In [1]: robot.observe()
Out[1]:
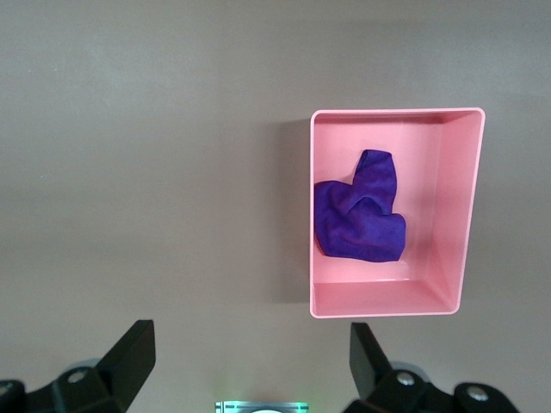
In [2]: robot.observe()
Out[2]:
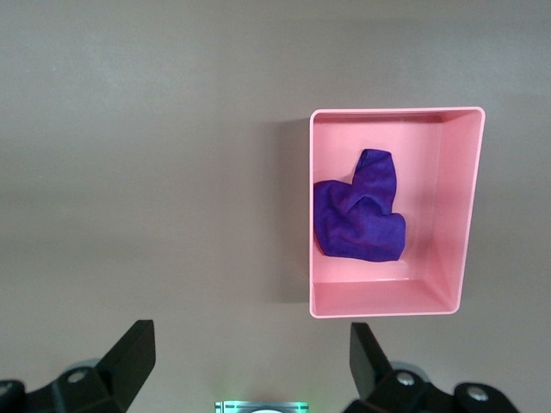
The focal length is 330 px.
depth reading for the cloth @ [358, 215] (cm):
55
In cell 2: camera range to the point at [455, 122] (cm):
52
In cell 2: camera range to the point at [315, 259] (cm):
61
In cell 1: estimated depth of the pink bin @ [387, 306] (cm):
55
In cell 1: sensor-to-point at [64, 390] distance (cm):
10
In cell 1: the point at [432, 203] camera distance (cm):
59
